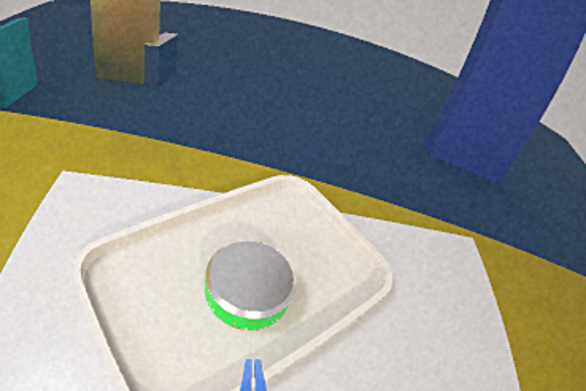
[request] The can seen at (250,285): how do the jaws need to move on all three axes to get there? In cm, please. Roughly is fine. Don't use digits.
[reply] Zero centimetres to the left; zero centimetres up; seventeen centimetres forward.
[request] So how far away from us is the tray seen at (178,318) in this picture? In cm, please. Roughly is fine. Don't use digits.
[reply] Thirty centimetres.
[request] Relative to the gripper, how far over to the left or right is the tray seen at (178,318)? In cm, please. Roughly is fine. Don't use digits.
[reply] Seven centimetres to the left.
